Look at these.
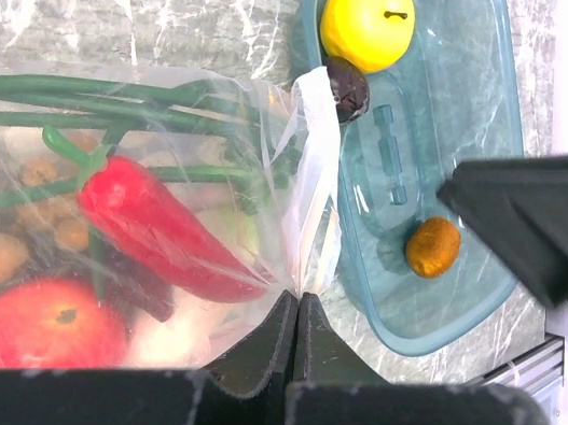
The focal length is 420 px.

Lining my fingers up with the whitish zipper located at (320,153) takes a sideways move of 0.5 cm to the right.
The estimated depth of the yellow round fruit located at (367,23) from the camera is 33.7 cm.
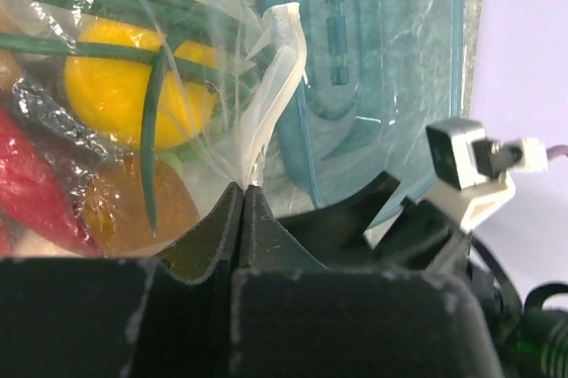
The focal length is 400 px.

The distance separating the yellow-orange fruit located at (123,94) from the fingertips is 13.3 cm.
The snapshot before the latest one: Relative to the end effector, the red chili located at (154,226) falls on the left.
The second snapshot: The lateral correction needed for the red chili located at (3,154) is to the left.
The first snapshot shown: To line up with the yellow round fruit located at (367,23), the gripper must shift right.
